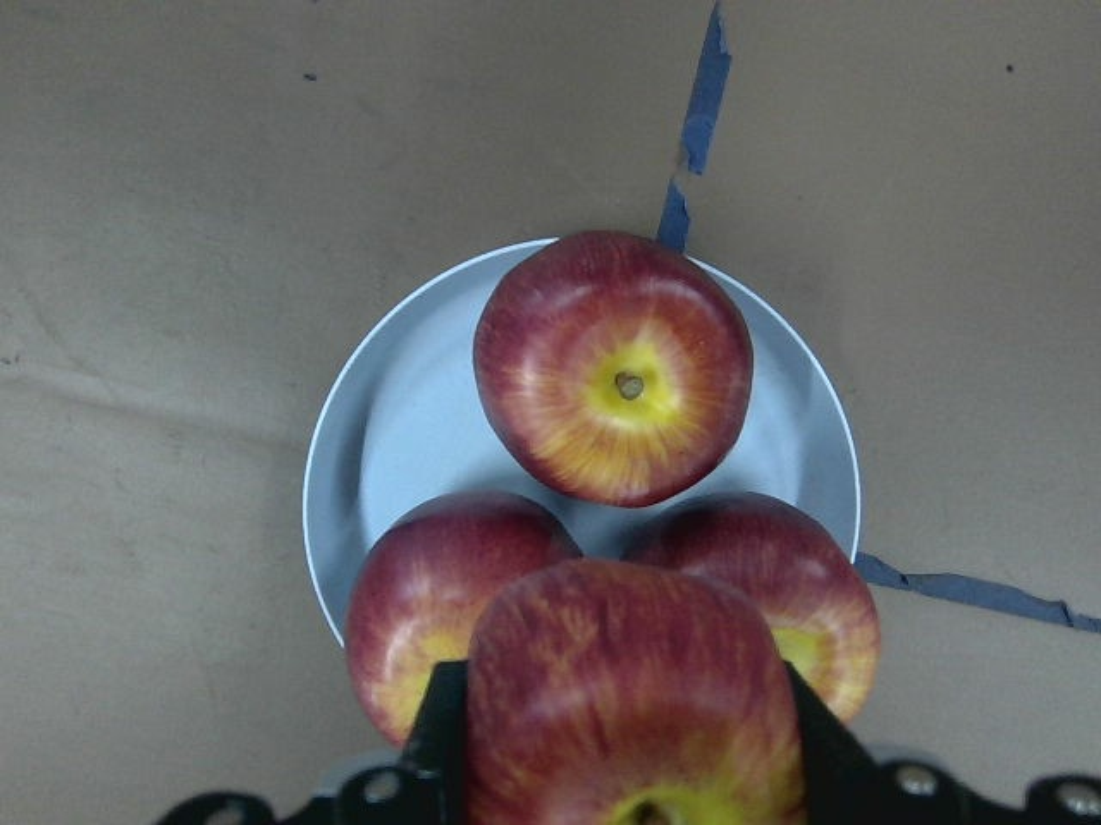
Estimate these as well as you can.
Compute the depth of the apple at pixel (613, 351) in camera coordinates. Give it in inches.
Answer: ~7.9 in
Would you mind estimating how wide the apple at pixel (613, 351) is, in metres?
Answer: ~0.076 m
